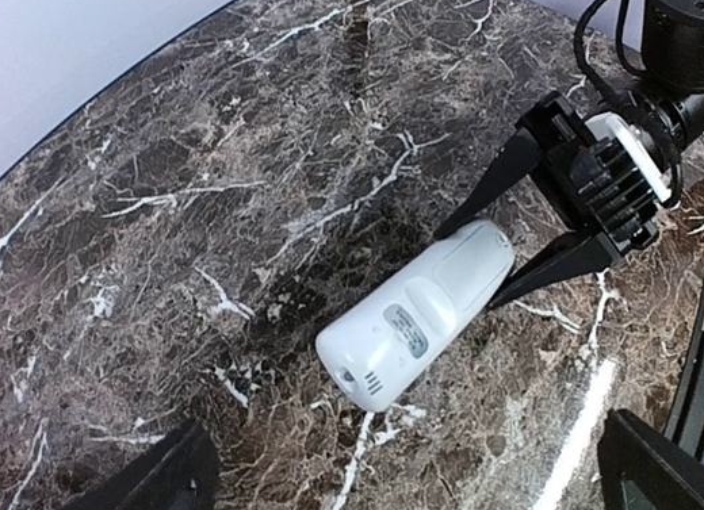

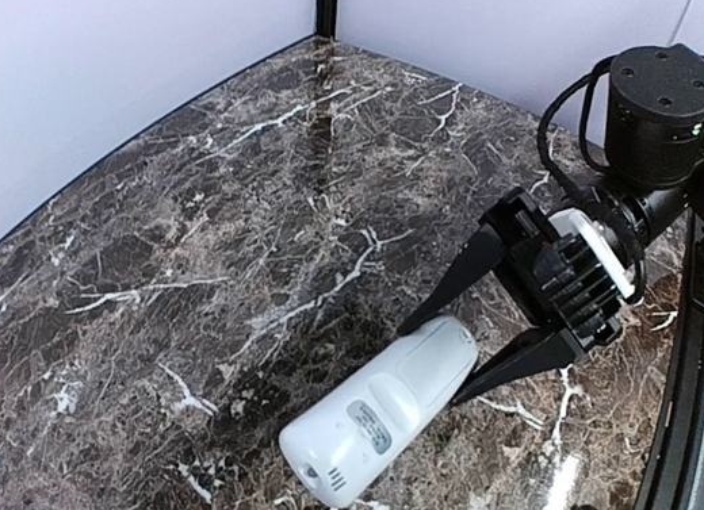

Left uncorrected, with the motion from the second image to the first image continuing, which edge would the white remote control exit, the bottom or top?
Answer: Top.
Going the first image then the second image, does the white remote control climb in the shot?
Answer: No.
